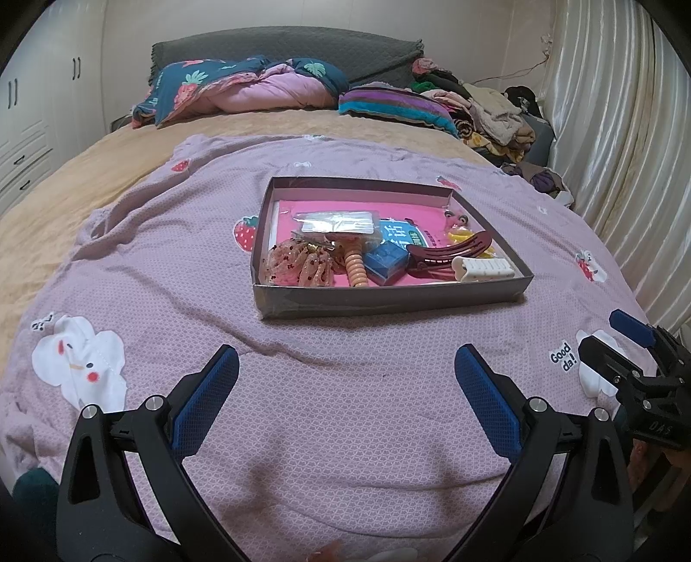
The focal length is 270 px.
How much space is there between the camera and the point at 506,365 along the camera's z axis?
0.212 meters

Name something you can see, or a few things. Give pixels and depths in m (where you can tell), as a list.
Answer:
- shallow cardboard box [388, 298]: 0.224 m
- lilac quilt [328, 415]: 0.169 m
- blue block [386, 261]: 0.261 m
- clear plastic packet [339, 221]
- pink speckled scrunchie [299, 266]: 0.242 m
- peach ribbed handle [356, 269]: 0.254 m

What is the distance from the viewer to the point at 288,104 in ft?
3.569

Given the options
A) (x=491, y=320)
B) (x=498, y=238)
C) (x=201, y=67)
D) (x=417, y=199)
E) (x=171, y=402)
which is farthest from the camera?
(x=201, y=67)

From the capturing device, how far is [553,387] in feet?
0.627

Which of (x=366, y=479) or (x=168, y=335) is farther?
(x=168, y=335)

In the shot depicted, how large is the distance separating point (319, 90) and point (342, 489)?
1428mm

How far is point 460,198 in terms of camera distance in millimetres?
403

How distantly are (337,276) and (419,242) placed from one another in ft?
0.432

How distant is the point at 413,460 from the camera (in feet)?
0.483

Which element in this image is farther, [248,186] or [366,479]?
[248,186]

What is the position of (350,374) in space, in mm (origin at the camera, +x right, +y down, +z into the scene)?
(5, 76, 196)

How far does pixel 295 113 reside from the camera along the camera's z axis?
1050 mm

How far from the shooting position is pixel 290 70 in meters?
1.043

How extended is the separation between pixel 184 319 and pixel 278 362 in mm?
96

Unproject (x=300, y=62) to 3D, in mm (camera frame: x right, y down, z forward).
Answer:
(-226, -1089, 1027)

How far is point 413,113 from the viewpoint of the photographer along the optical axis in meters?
1.078

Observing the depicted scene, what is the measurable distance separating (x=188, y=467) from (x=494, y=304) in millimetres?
328
